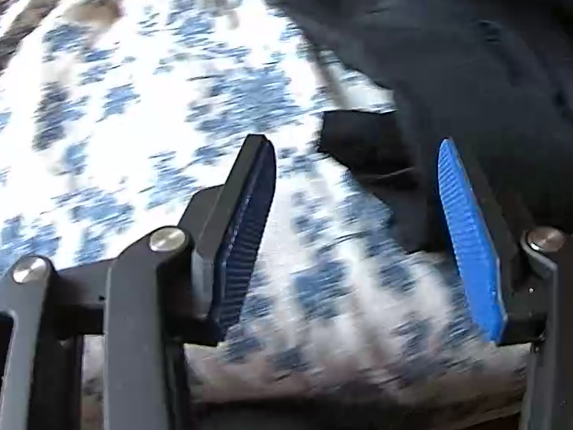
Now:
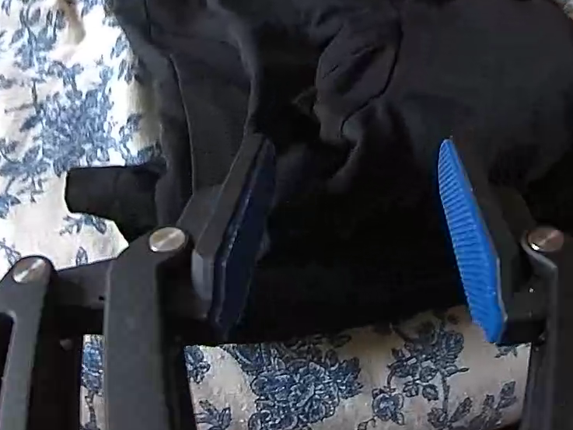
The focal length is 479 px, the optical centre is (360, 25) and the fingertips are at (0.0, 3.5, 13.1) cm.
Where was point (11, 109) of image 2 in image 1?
[194, 78]
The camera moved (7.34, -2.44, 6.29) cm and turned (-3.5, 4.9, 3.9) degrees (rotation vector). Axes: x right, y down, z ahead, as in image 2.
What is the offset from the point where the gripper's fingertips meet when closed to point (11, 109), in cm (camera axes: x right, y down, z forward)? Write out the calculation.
Match in image 1: (194, 78)
Lens distortion: too large to triangulate
Depth by eye ≈ 22.3 cm
Right of the camera ≈ -20.6 cm
Down from the camera ≈ 4.9 cm
From the fingertips = (right, down, depth) − fingertips = (-20.6, 4.9, 22.3) − (0.0, 3.5, 13.1) = (-20.6, 1.4, 9.2) cm
Between the fingers? no
